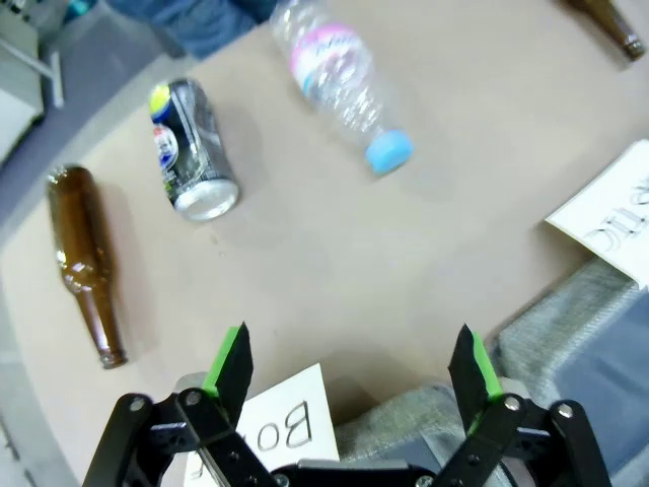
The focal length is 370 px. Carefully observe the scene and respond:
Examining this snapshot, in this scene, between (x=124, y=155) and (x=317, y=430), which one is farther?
(x=124, y=155)

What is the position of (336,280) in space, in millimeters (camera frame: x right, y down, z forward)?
(3, 14, 281)

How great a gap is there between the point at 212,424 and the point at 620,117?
0.400m

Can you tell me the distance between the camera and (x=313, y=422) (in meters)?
0.225

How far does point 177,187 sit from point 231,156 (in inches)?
2.55

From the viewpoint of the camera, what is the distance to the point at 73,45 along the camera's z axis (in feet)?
4.346

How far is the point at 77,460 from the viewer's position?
300mm

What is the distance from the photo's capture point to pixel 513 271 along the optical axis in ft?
0.857

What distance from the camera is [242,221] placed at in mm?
298

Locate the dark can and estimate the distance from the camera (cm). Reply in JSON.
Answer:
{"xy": [192, 152], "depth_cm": 26.4}

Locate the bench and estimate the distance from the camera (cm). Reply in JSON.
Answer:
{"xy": [407, 263], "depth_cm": 27.4}

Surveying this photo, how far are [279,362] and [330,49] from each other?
0.258 meters

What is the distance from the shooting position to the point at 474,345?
0.389ft

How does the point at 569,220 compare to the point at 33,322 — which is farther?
the point at 33,322

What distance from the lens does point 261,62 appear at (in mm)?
313

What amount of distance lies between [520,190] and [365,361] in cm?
18.5

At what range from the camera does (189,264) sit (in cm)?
30.1

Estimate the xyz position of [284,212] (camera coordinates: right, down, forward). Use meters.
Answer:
(-0.038, -0.040, 0.293)
